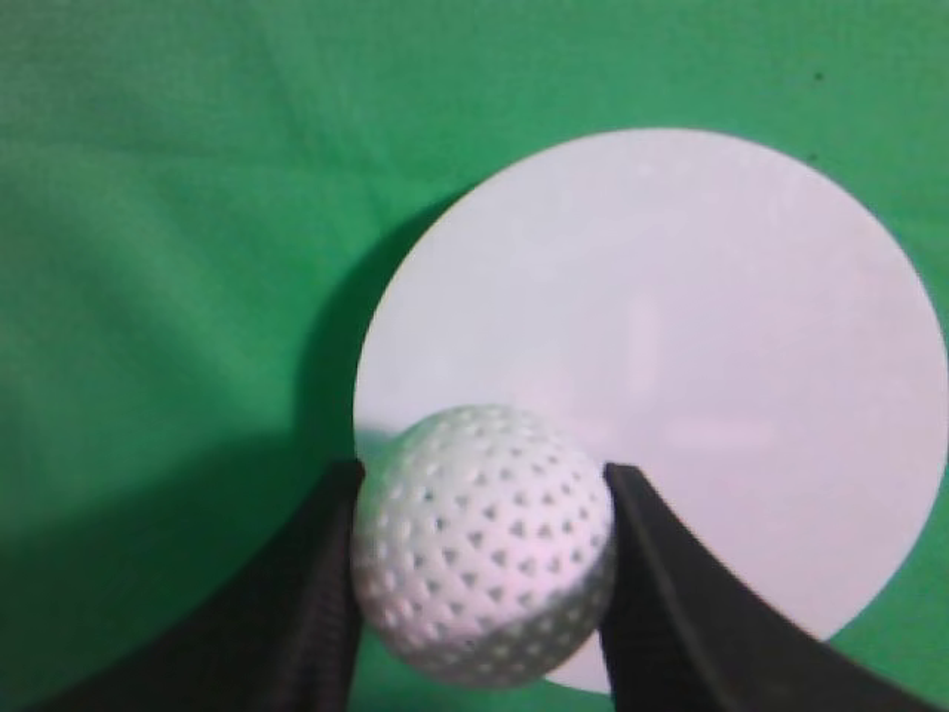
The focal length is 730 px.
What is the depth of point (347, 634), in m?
0.10
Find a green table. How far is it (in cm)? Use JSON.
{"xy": [150, 297], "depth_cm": 19.2}
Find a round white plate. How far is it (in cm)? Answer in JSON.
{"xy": [697, 358], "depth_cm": 15.4}
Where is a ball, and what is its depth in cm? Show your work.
Position in the image: (485, 545)
Endpoints: (353, 546), (614, 546)
Size in the image = 614 - 353 = 261 px
True size: about 3.5 cm
Depth = focal length * true size / size in the image = 730 * 3.5 / 261 = 9.8 cm
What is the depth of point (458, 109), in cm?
16.7
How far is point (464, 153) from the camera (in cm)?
16.8
